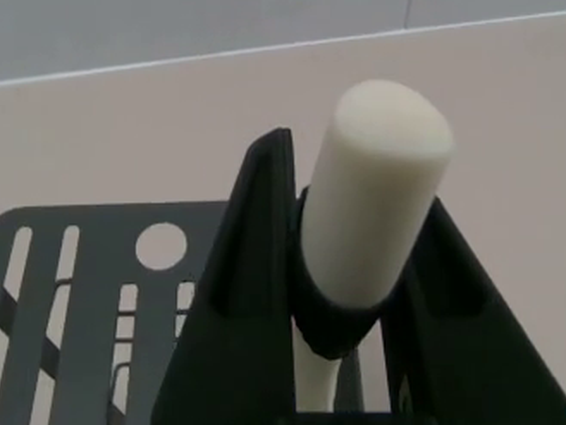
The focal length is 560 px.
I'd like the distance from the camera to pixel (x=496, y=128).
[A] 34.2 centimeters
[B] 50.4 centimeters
B
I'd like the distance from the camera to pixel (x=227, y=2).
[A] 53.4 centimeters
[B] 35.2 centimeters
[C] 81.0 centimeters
A
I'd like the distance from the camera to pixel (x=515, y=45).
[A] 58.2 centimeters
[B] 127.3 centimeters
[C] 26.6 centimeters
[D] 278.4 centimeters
A
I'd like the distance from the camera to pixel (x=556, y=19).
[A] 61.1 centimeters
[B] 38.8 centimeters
A
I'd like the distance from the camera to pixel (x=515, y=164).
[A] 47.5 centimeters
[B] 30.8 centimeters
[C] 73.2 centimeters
A
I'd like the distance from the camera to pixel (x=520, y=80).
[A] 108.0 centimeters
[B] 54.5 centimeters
B
